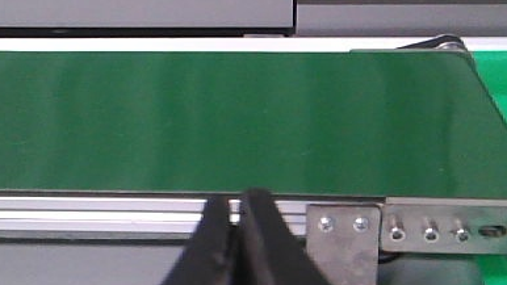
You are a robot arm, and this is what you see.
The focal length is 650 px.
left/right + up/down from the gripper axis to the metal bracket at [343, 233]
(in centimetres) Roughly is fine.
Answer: 5 centimetres right, 11 centimetres down
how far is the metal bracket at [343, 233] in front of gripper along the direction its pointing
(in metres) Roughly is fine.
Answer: Approx. 0.15 metres
